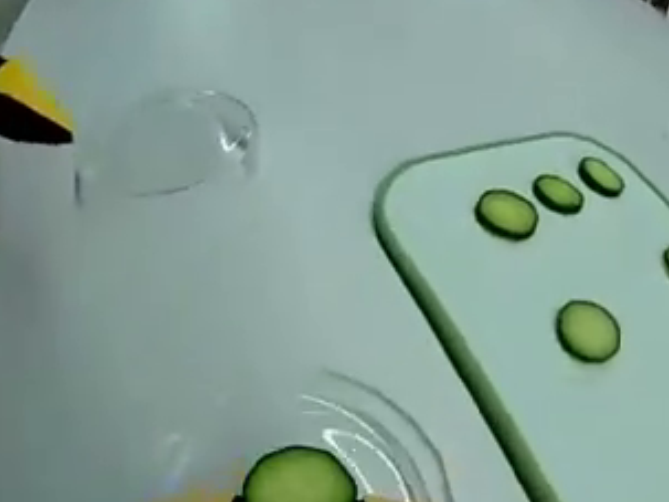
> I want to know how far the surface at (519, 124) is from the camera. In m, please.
0.307 meters
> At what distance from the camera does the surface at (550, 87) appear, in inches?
14.0 inches
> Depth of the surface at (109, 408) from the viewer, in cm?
15.8 centimeters
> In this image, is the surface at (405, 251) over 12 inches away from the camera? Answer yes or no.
No
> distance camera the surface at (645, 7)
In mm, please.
729 millimeters
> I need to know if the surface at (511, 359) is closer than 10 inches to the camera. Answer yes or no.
Yes
